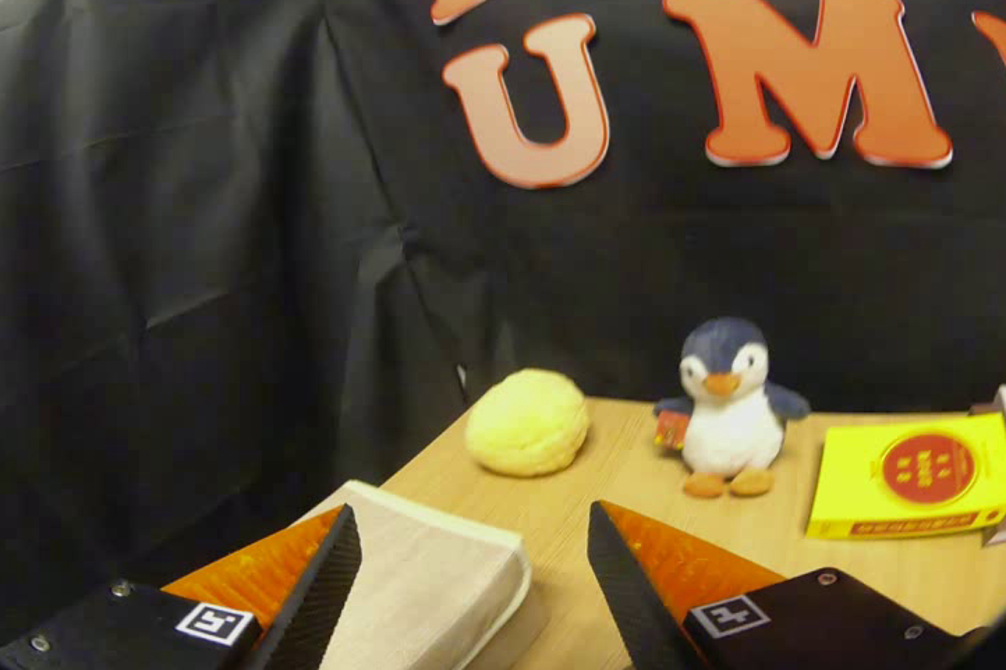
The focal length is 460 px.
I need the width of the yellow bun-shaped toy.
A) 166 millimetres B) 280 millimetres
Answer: A) 166 millimetres
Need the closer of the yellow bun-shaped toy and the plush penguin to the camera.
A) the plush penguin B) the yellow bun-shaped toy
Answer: A) the plush penguin
